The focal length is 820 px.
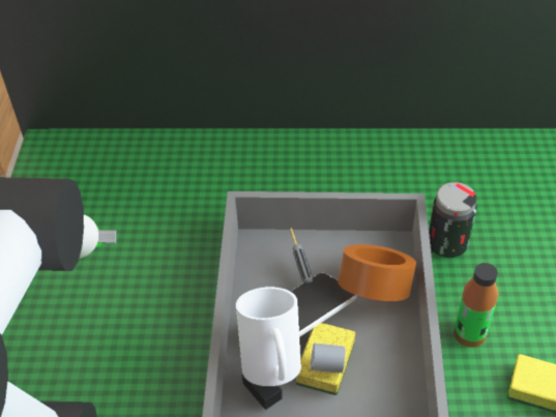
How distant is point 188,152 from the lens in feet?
4.70

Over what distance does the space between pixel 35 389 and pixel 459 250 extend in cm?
64.0

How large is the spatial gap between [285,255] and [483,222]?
0.32 meters

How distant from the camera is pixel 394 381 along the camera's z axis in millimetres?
1101

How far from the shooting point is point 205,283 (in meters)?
1.23

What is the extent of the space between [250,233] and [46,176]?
37.0 centimetres

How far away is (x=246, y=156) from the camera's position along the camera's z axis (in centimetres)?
142.1

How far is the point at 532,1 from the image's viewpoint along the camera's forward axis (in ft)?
4.16

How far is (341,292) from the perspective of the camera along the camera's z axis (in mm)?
1174

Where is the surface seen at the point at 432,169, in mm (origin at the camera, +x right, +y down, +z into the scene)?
(263, -67, 1390)

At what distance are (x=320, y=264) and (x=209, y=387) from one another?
304 millimetres

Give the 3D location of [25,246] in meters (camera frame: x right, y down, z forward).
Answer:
(-0.238, 0.037, 0.789)

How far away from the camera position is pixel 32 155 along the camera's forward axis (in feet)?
4.71

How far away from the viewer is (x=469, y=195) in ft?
3.91

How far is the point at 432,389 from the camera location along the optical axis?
1040 millimetres

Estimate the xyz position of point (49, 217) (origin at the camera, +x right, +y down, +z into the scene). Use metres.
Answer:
(-0.221, 0.009, 0.808)
